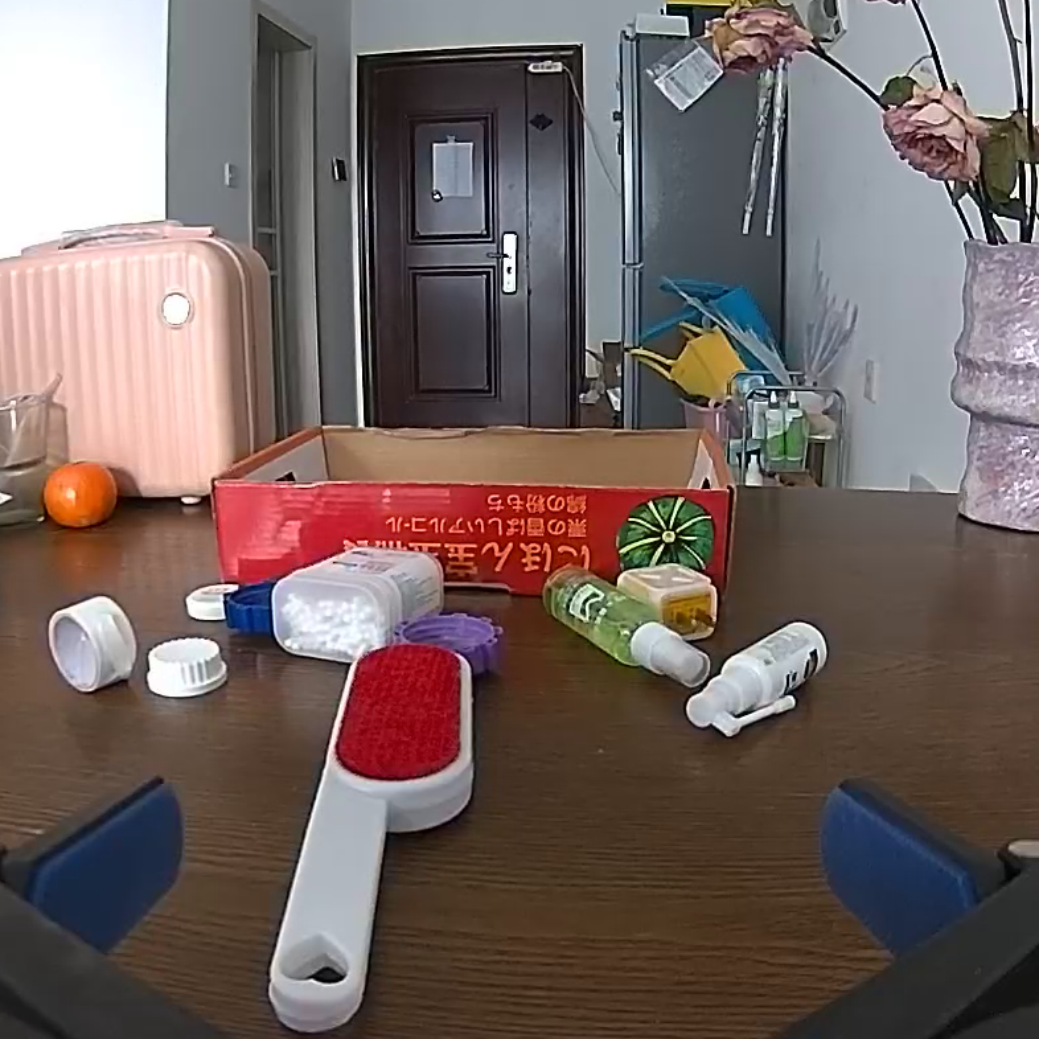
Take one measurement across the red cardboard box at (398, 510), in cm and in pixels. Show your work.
Real size ~ 32.0 cm
Endpoints: (214, 509), (730, 513)
Size in the image = sqrt((730 - 214)**2 + (513 - 509)**2) = 516 px
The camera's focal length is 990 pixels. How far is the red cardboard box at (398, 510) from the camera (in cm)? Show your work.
Depth = focal length * real size / size in the image = 990 * 32.0 / 516 = 61.4 cm
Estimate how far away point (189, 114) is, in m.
2.96
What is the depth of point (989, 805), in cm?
35.1
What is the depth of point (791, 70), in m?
2.81
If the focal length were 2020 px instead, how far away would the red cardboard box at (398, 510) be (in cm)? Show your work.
Depth = focal length * real size / size in the image = 2020 * 32.0 / 516 = 125.3 cm
